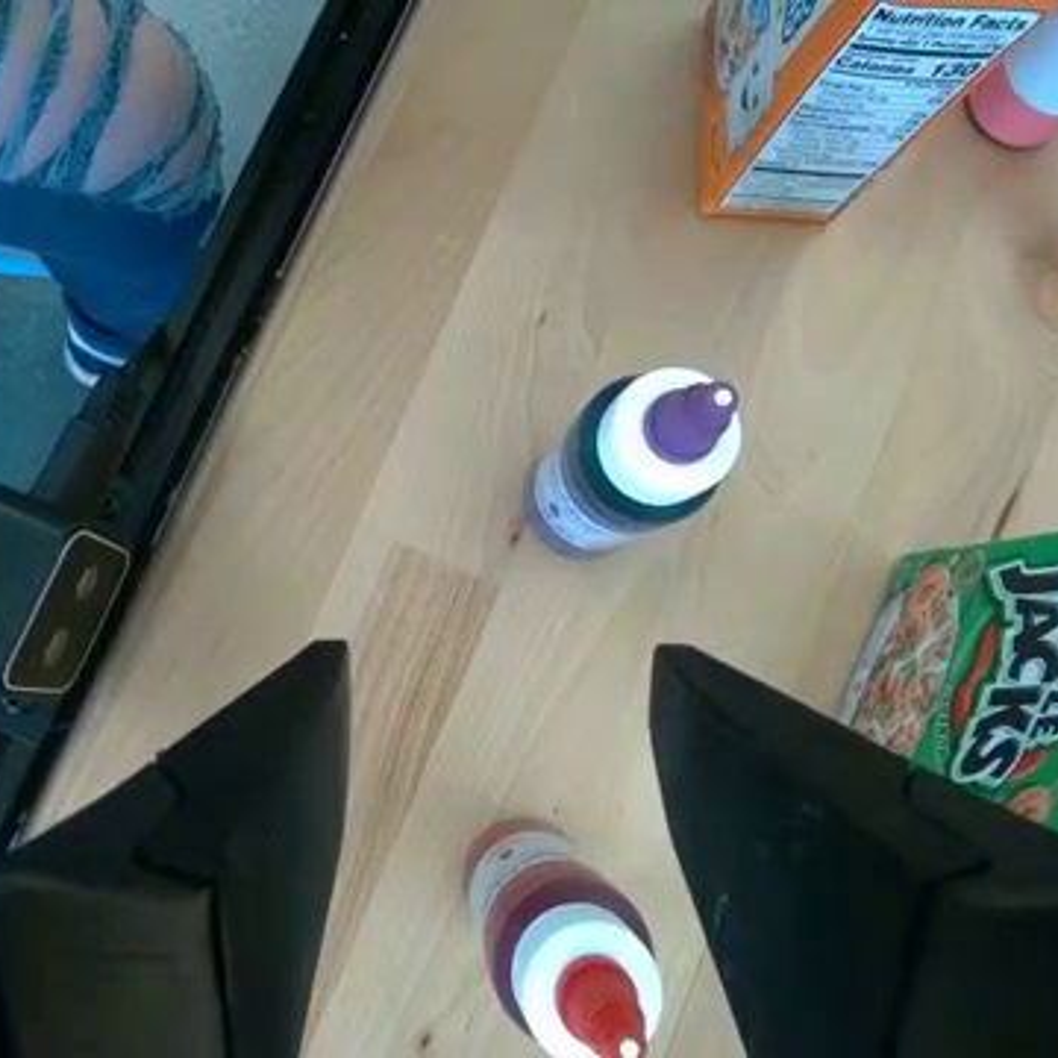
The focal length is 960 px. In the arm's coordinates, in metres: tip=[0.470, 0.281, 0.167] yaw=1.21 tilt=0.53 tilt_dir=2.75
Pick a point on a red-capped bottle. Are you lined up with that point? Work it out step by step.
Red-capped bottle: pixel (559, 927)
Going straight down, the gripper lands at: (444, 686)
Gap right in the image ~ 0.019 m
Gap up in the image ~ -0.046 m
Image right, in the arm's axes = (cos(yaw), sin(yaw)) = (cos(1.21), sin(1.21)) = (0.353, 0.936)
Image up, in the arm's axes = (-sin(yaw), cos(yaw)) = (-0.936, 0.353)
Move = gap right * image right + gap up * image up = 0.019 * (0.353, 0.936) + (-0.046) * (-0.936, 0.353) = (0.050, 0.002) m
New position = tip + move = (0.470, 0.281) + (0.050, 0.002) = (0.520, 0.283) m
Distance to move = sqrt(0.050**2 + 0.002**2) = 0.050 m
Lined up (within 0.02 m)? 0.050 >= 0.02, so no
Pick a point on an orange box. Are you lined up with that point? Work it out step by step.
Orange box: pixel (833, 74)
Going straight down, the gripper lands at: (444, 686)
Gap right in the image ~ 0.089 m
Gap up in the image ~ 0.145 m
Image right, in the arm's axes = (cos(yaw), sin(yaw)) = (cos(1.21), sin(1.21)) = (0.353, 0.936)
Image up, in the arm's axes = (-sin(yaw), cos(yaw)) = (-0.936, 0.353)
Move = gap right * image right + gap up * image up = 0.089 * (0.353, 0.936) + 0.145 * (-0.936, 0.353) = (-0.104, 0.134) m
New position = tip + move = (0.470, 0.281) + (-0.104, 0.134) = (0.366, 0.415) m
Distance to move = sqrt((-0.104)**2 + 0.134**2) = 0.170 m
Lined up (within 0.02 m)? 0.170 >= 0.02, so no
